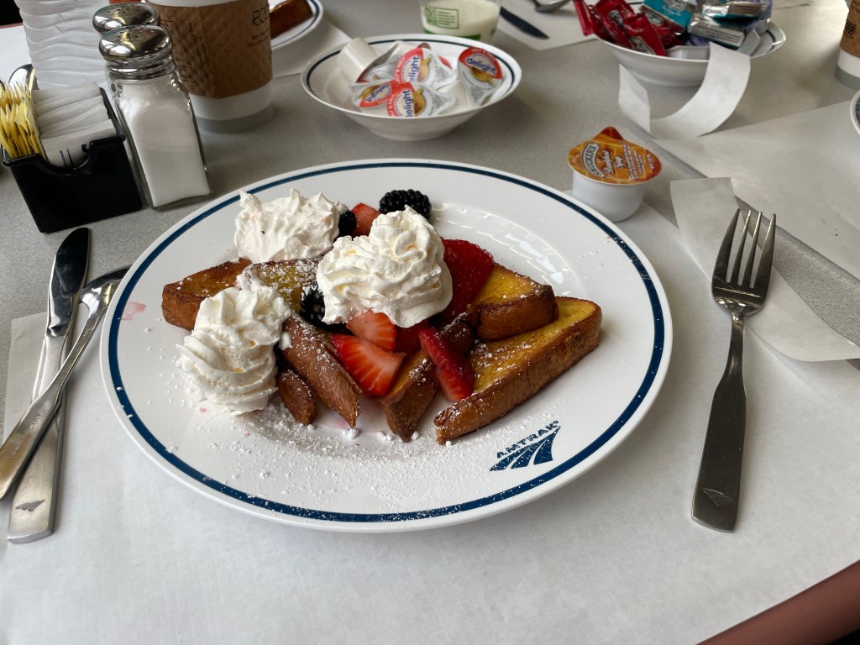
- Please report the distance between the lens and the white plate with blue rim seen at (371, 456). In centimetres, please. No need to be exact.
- approximately 40 centimetres
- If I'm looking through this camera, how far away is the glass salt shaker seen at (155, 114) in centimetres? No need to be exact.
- approximately 52 centimetres
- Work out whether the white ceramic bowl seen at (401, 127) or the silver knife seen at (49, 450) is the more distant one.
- the white ceramic bowl
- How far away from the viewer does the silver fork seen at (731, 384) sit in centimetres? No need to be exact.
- approximately 43 centimetres
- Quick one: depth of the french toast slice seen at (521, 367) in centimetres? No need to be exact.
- approximately 41 centimetres
